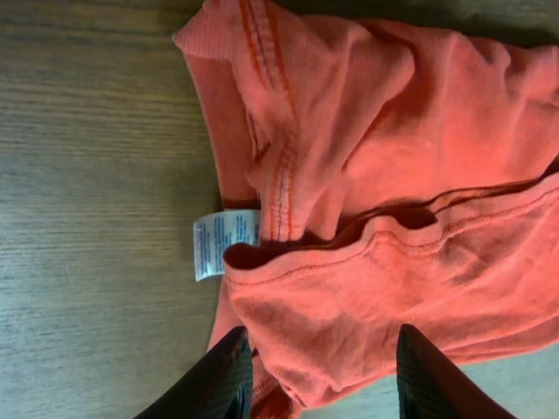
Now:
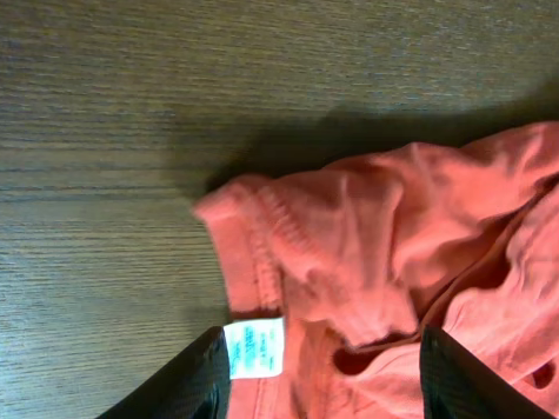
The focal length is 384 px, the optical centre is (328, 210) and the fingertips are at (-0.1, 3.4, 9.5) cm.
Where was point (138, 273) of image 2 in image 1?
[125, 144]
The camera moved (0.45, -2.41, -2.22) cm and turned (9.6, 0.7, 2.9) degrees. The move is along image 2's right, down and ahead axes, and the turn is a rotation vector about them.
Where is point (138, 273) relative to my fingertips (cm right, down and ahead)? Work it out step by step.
Same point in image 1: (125, 144)
Lens distortion: small
Corrected for the turn = (125, 144) rotated by (-9.6, -0.7, -2.9) degrees = (120, 219)
Parallax in y = 219 − 273 = -54 px
Pixels from centre = 219 − 210 = 9 px
Depth = (focal length × move down − pixels from centre × move ahead) ÷ parallax = (384 × (-2.41) − 9 × (-2.22)) ÷ (-54) = (-925.44 − (-19.98)) ÷ (-54) = -905.46 ÷ (-54) = 16.8 cm
Right of the camera = (x − centre x) × depth ÷ focal length = (138 − 328) × 16.8 ÷ 384 = -8.3 cm
Down from the camera = (y − centre y) × depth ÷ focal length = (273 − 210) × 16.8 ÷ 384 = 2.8 cm
From the fingertips = (right, down, depth) − fingertips = (-8.3, 2.8, 16.8) − (-0.1, 3.4, 9.5) = (-8.2, -0.6, 7.3) cm
Between the fingers? no
